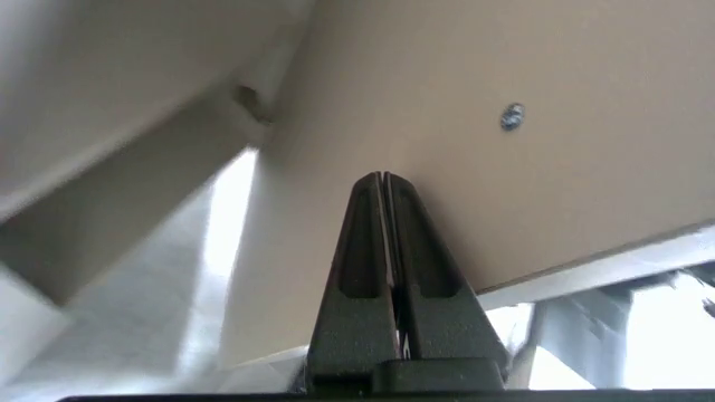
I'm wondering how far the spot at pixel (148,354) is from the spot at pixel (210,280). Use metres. 0.153 metres.
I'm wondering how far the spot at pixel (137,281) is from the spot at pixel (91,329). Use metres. 0.093 metres.
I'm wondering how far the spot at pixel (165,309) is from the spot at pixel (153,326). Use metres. 0.032 metres.
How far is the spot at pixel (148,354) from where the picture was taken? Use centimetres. 59.7 centimetres.
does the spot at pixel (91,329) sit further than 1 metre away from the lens No.
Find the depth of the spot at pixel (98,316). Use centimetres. 56.9 centimetres.
